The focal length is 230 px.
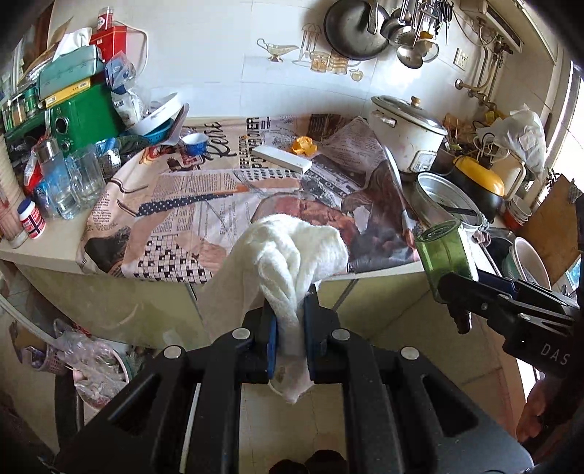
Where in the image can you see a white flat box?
[281, 160]

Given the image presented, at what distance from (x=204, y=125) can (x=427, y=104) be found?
869mm

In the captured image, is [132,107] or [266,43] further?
[266,43]

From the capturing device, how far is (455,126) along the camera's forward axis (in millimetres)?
740

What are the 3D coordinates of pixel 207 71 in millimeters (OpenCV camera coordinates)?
(-270, -519, 534)

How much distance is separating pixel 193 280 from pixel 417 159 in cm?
61.1

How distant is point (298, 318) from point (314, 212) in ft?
1.18

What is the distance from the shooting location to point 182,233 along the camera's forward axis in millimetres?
357

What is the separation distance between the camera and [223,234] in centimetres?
37.0

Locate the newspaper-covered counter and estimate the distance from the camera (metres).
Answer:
(204, 204), 0.416 metres

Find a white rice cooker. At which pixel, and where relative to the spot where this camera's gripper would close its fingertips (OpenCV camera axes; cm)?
(405, 131), offset (29.6, -30.8, 35.9)

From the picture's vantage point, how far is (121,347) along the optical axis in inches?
27.70

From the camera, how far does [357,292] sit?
50.5 centimetres

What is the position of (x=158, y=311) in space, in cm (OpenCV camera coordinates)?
(-33.2, 18.7, 46.1)

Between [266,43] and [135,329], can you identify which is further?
[135,329]

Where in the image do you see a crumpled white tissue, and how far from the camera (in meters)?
(292, 251), 0.117 meters

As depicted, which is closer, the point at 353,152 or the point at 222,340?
the point at 222,340

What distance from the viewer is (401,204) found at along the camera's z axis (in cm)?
46.8

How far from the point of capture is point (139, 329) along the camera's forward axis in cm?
56.6

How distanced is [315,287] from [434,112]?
101.4 cm

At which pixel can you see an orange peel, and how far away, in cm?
(303, 145), 59.2 cm

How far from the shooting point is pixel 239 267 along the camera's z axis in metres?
0.11
